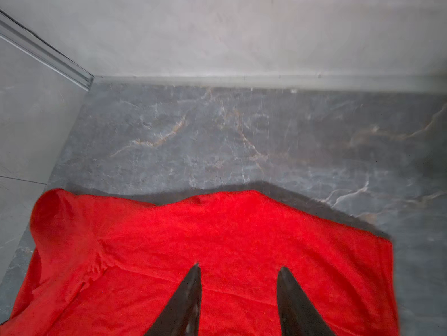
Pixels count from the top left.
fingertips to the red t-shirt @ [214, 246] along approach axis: 0.116 m
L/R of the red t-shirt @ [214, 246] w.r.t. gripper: left
